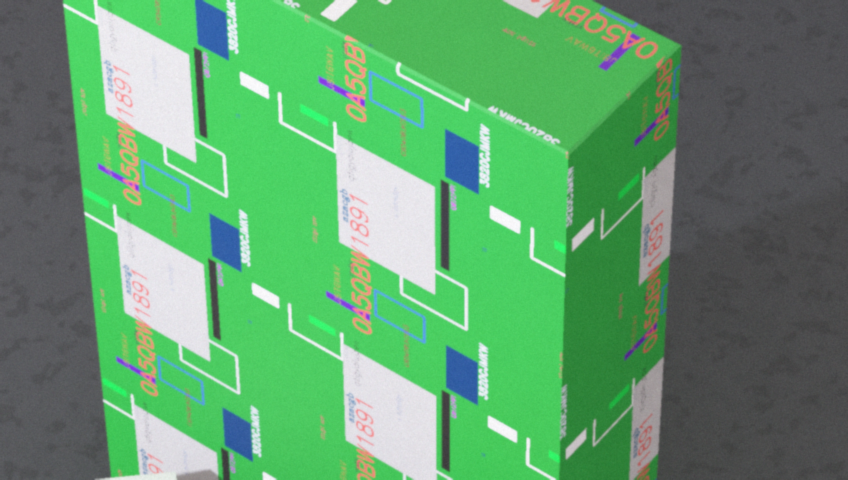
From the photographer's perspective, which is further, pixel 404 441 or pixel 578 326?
pixel 404 441

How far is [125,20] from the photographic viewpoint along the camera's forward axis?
114.3 cm

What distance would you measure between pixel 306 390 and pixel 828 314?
0.906 ft

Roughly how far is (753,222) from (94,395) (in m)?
0.253

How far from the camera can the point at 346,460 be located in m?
1.215

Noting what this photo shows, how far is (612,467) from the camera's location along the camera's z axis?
3.863 feet

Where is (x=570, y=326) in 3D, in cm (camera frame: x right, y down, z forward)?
(4.1, 2.4, 110.2)

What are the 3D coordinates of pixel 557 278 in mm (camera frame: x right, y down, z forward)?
(37, 11, 1085)

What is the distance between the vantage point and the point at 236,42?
1114 mm

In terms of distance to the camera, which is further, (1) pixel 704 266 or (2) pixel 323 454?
(1) pixel 704 266

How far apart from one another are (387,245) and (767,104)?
1.272 feet

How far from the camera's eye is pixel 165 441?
1279mm

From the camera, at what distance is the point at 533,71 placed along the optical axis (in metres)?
1.069

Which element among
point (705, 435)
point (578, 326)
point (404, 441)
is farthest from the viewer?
point (705, 435)

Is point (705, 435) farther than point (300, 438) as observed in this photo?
Yes

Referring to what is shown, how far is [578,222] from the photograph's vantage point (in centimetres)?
107.4

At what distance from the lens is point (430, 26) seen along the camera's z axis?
108.2cm

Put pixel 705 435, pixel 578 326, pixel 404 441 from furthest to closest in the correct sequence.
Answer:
pixel 705 435
pixel 404 441
pixel 578 326

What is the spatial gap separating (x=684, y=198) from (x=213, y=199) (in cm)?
32.2

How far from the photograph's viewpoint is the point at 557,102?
106.1 cm

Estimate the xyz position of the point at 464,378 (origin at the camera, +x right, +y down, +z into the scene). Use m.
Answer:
(0.012, 0.041, 1.145)

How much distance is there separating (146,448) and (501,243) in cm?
23.8

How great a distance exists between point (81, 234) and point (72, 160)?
3.9 centimetres
